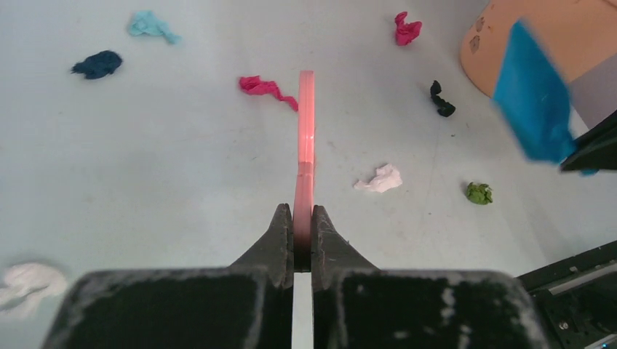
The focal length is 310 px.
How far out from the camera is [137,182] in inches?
15.40

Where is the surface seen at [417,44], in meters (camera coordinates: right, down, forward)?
(0.221, -0.270, 0.641)

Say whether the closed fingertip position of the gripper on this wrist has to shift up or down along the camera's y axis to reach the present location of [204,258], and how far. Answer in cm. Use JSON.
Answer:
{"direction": "down", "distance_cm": 8.2}

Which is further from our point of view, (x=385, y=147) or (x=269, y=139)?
(x=385, y=147)

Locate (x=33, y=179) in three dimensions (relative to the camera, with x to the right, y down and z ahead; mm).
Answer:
(-324, 4, 363)

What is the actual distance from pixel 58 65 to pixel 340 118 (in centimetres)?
41.2

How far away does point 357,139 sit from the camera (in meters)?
0.50

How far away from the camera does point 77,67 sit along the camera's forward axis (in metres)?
0.42

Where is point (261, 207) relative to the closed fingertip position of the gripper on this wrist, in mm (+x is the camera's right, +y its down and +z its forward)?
(-63, 25, 268)

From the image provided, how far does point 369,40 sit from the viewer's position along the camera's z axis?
60.9 cm

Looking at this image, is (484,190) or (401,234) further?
(484,190)

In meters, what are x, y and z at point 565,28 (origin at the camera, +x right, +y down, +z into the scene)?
(0.399, -0.230, 0.484)

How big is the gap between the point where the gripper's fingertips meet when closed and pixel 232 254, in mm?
265

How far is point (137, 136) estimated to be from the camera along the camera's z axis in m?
0.41

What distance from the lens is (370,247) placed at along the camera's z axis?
43.3cm

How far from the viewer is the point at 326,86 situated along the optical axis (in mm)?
533

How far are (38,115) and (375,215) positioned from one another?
1.523ft

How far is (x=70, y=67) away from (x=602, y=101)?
39.24 inches

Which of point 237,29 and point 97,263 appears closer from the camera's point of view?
point 97,263

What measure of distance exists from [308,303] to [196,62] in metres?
0.48

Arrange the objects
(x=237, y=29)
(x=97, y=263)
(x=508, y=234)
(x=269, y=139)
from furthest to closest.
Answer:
(x=237, y=29), (x=508, y=234), (x=269, y=139), (x=97, y=263)

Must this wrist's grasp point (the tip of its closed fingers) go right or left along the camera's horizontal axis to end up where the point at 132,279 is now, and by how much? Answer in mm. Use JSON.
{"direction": "left", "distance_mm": 18}

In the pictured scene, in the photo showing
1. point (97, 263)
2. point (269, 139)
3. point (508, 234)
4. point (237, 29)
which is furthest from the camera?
point (237, 29)

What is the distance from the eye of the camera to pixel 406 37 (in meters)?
0.61

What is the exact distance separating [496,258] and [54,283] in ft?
1.88

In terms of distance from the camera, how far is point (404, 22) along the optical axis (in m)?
0.66

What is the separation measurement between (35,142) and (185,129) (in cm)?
17.4
